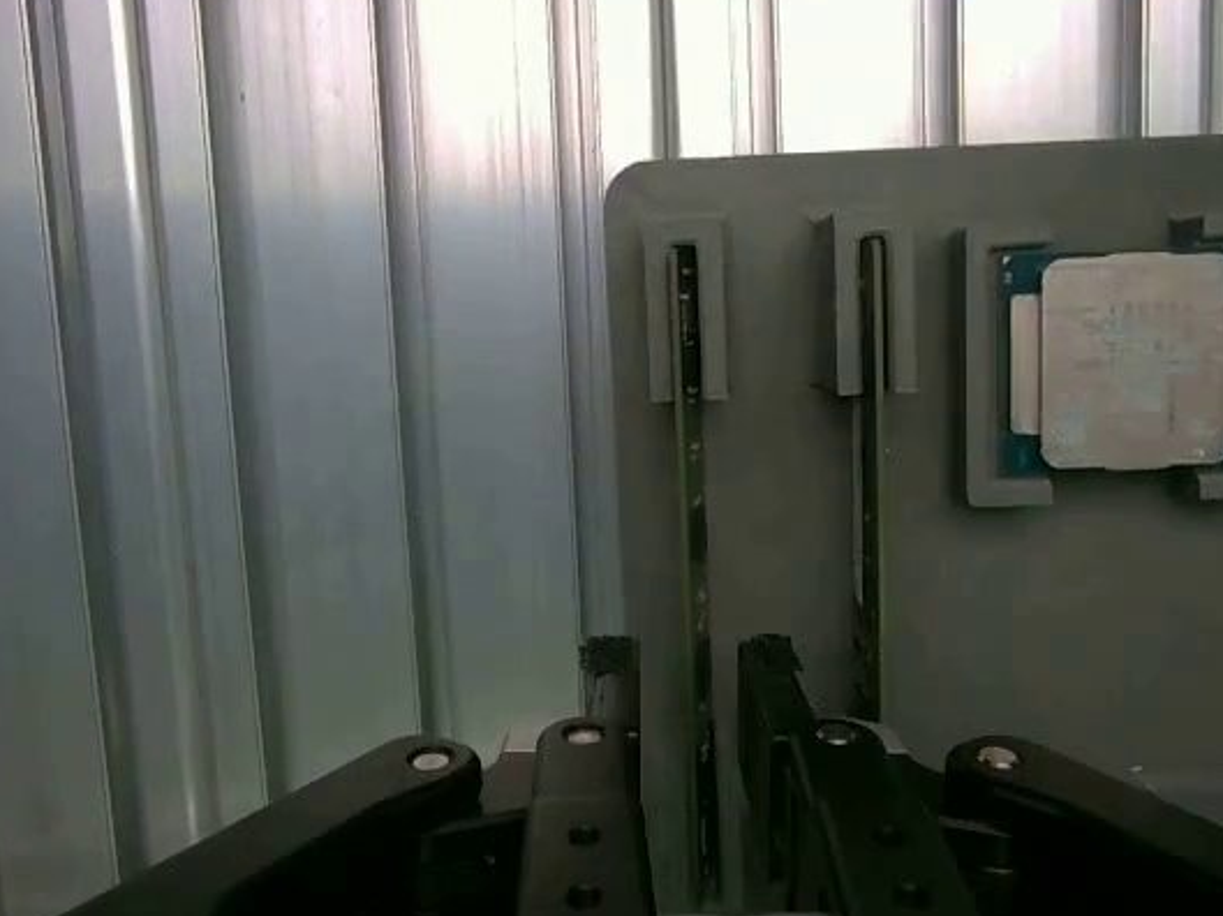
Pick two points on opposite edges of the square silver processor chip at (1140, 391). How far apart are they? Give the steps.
Physical size ~ 4.3 cm
Endpoints: (1140, 253), (1140, 468)
Size in pixels = 468 - 253 = 215 px
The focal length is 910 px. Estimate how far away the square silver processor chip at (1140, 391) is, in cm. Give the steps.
Depth = focal length * physical size / size in pixels = 910 * 4.3 / 215 = 18.2 cm
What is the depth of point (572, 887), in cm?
7.5
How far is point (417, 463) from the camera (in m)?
0.21
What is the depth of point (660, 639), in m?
0.20
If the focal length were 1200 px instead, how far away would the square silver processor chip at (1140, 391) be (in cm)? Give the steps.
Depth = focal length * physical size / size in pixels = 1200 * 4.3 / 215 = 24.0 cm
